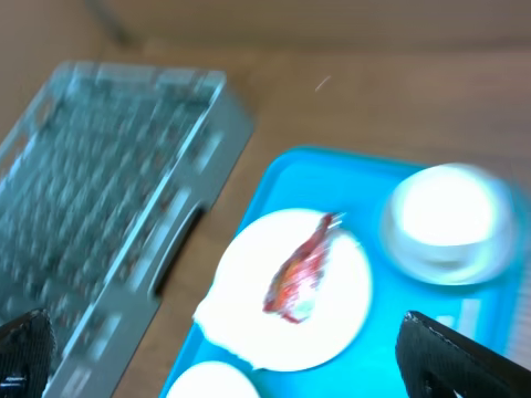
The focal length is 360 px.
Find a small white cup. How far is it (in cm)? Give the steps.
Position in the image: (446, 217)
Endpoints: (448, 164), (448, 283)
Size in the image = 283 − 164 = 119 px
True size ≈ 11.2 cm
Distance = focal length × true size ÷ size in the image = 360 × 11.2 ÷ 119 = 33.9 cm
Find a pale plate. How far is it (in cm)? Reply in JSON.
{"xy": [282, 346], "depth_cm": 40.2}
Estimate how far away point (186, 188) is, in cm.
51.6
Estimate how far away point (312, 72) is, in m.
0.60
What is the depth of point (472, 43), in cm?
48.3
